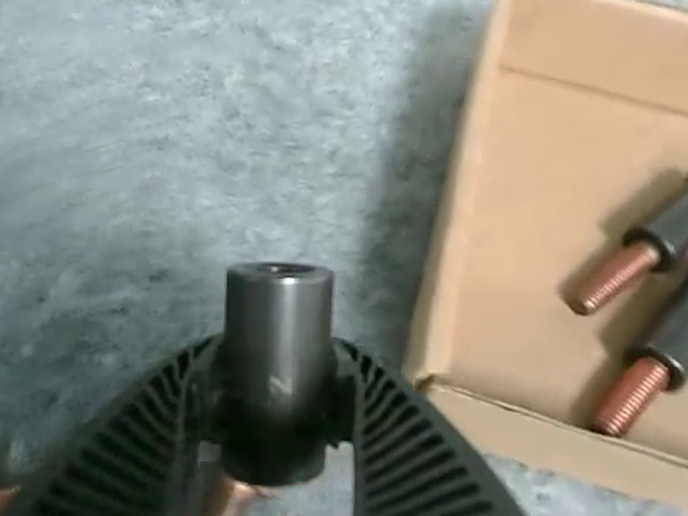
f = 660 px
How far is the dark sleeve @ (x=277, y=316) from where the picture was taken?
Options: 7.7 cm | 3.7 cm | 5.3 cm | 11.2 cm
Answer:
11.2 cm
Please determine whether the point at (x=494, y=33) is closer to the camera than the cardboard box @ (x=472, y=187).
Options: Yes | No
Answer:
No
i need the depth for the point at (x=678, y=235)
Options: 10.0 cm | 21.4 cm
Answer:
21.4 cm
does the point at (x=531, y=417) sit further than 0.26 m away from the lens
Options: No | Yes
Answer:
No
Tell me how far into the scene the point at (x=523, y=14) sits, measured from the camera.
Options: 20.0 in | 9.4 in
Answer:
9.4 in
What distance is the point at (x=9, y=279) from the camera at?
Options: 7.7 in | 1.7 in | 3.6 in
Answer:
7.7 in
